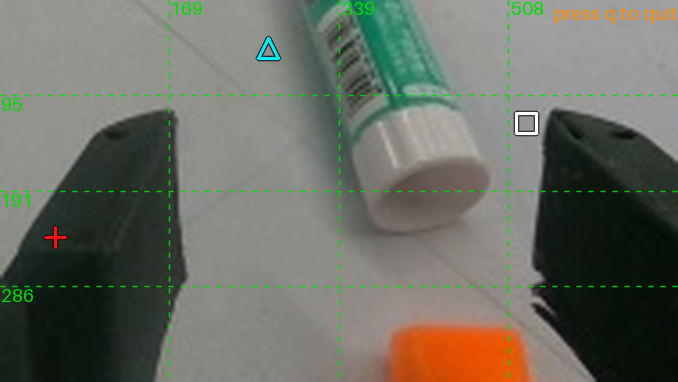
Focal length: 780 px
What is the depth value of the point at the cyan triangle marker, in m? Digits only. 0.198
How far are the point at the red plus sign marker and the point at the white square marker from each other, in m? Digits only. 0.141
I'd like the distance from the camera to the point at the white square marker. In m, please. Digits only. 0.190
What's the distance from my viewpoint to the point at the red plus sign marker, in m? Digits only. 0.071
